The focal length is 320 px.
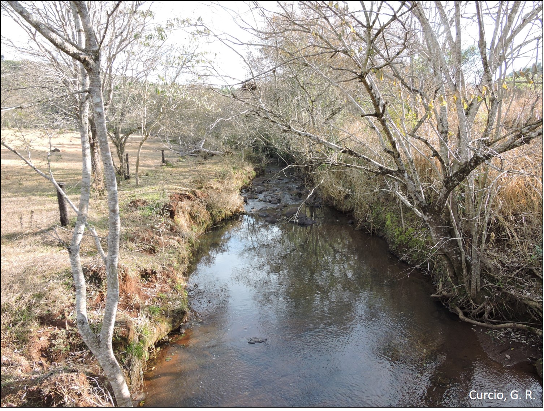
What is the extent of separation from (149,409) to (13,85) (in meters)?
5.90

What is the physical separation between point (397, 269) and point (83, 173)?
276 inches

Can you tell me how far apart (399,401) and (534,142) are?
4589mm

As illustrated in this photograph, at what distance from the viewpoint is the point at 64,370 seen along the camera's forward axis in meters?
3.77

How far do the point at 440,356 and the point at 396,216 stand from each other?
4.76m

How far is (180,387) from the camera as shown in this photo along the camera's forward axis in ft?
14.3

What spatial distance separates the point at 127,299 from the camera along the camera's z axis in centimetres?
518

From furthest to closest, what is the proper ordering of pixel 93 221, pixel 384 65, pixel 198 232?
pixel 198 232 → pixel 93 221 → pixel 384 65

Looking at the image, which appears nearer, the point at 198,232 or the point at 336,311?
the point at 336,311

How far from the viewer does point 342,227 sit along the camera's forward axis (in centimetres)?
1098

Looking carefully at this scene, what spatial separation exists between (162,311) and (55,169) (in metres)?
11.3

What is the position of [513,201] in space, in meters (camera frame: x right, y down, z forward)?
(4.39, -0.08, 5.74)

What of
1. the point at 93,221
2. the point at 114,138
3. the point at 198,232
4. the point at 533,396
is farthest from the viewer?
the point at 114,138

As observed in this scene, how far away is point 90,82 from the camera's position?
3.03 meters

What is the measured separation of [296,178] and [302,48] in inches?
540

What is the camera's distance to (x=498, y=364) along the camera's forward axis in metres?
4.56

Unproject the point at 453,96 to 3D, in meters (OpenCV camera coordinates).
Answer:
(2.13, -1.27, 3.70)

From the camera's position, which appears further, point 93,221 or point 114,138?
point 114,138

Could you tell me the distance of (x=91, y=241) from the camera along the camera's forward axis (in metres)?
6.27

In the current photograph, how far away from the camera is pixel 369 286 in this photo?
23.2 ft

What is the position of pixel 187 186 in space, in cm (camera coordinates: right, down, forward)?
(-321, -73, 1195)

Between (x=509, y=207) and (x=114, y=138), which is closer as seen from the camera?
(x=509, y=207)

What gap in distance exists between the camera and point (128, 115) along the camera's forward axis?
35.3ft
